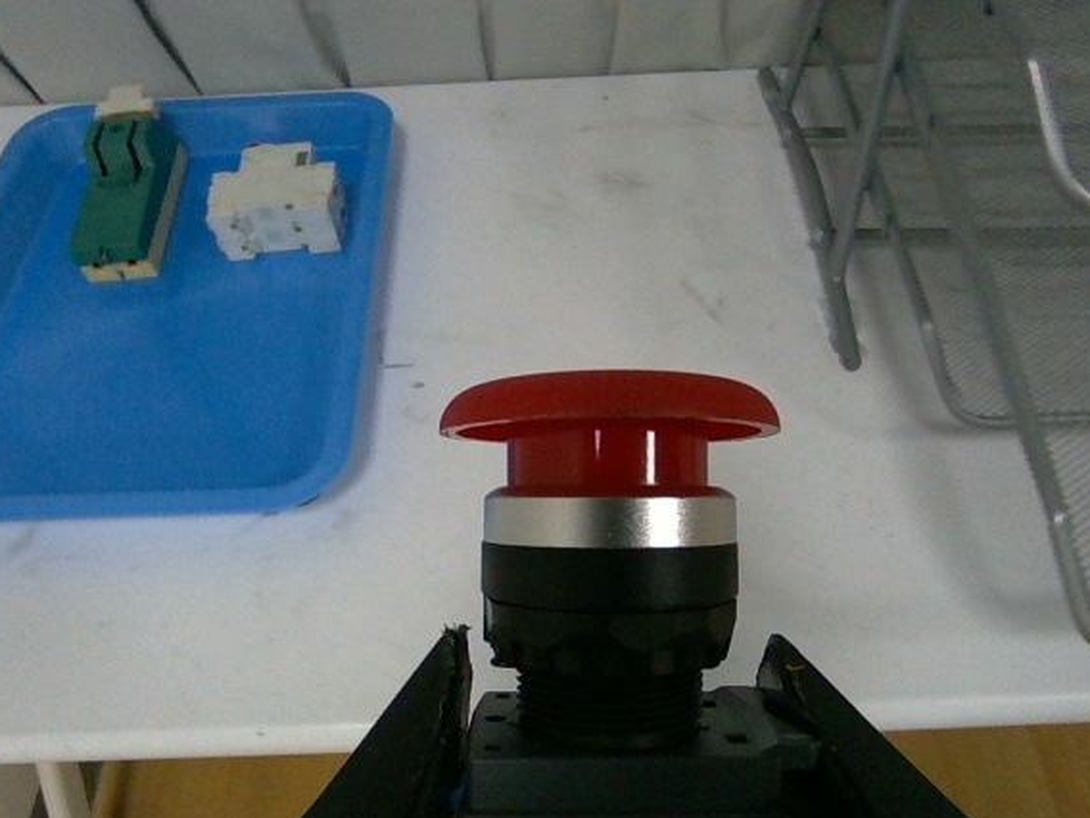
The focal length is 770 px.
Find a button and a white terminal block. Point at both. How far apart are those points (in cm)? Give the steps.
Button: pixel (609, 557), depth: about 7.6 cm
White terminal block: pixel (277, 202), depth: about 48.0 cm
Difference in the image plane: about 24.4 cm
Depth difference = 48.0 - 7.6 = 40.4 cm
Distance = sqrt(difference in the image plane^2 + depth difference^2) = sqrt(24.4^2 + 40.4^2) = 47.2 cm
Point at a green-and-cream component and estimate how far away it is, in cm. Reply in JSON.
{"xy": [119, 183], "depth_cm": 51.2}
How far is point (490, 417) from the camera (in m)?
0.078
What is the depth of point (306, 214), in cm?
47.9
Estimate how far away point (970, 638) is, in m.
0.352
